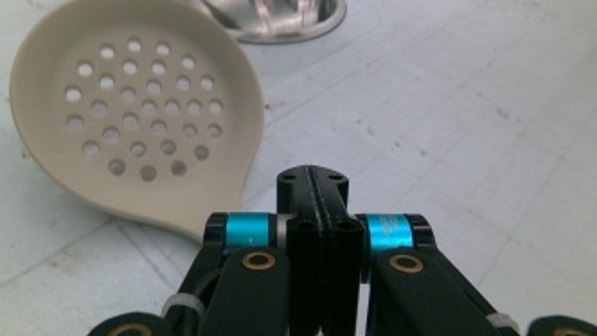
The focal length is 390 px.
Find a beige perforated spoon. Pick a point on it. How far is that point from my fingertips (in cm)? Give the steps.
Where the fingertips would meet: at (305, 206), depth ≈ 11.4 cm
Beige perforated spoon: at (135, 88), depth ≈ 17.6 cm
Forward = object depth - fingertip depth = 17.6 - 11.4 = 6.2 cm
Right of the fingertips ≈ -7.1 cm
Down from the fingertips ≈ -4.9 cm
Distance = √(forward² + right² + down²) = √(6.2² + (-7.1)² + (-4.9)²) = 10.6 cm
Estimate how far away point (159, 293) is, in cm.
14.5
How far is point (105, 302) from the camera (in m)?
0.140
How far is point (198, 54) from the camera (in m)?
0.187
